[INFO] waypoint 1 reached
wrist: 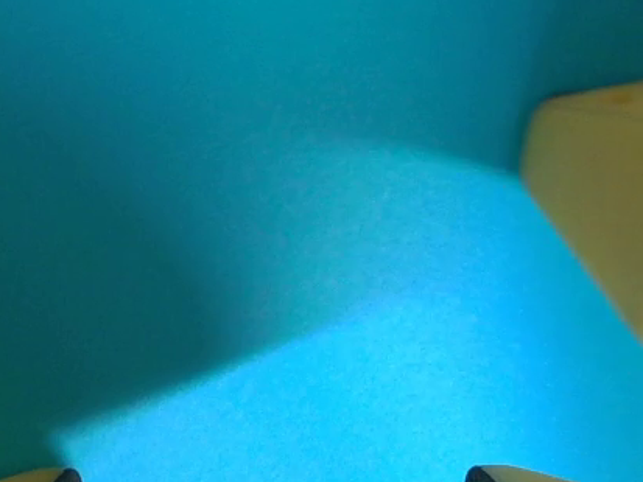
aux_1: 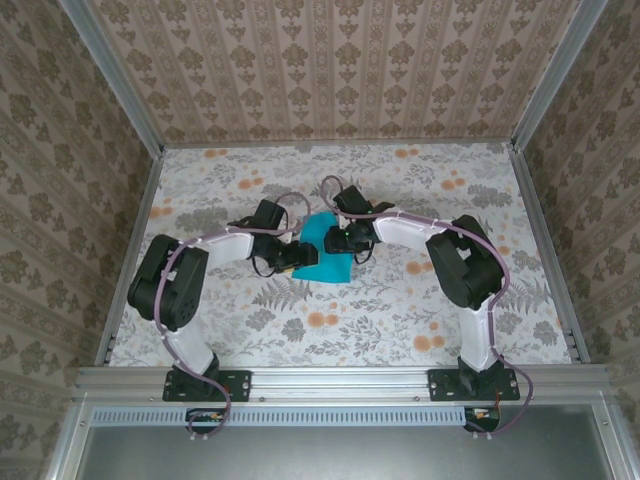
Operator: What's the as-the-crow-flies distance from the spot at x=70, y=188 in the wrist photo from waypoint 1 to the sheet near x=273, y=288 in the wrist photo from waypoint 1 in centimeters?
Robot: 4.0
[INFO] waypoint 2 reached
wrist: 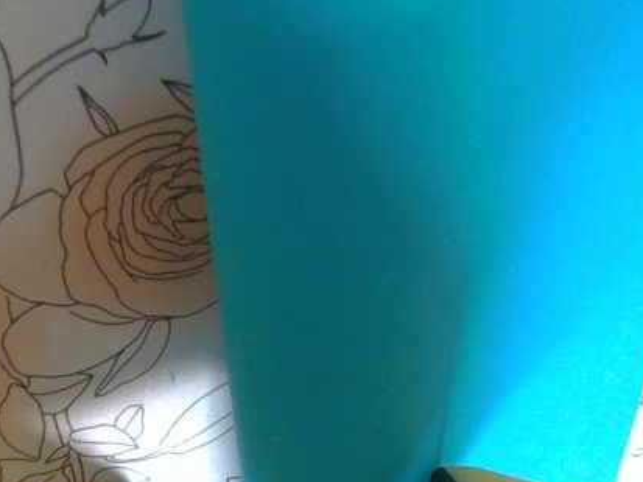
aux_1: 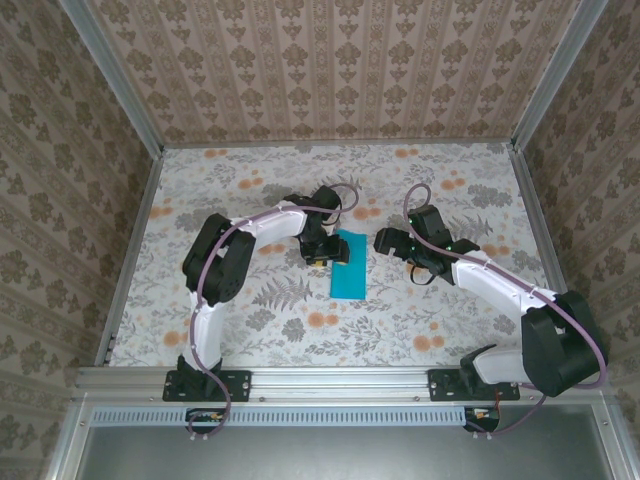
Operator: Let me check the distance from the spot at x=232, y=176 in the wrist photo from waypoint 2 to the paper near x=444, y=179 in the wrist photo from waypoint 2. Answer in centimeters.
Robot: 2.9
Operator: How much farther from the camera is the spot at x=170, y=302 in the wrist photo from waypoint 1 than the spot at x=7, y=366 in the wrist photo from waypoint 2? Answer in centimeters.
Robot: 2.6
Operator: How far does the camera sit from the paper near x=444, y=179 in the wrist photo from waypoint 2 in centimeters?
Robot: 8.3
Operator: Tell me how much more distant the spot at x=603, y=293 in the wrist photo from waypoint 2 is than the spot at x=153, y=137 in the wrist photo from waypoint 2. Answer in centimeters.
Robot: 4.3
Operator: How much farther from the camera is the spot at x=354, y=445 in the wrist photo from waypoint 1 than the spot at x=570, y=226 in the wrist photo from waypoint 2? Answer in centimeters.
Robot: 3.2
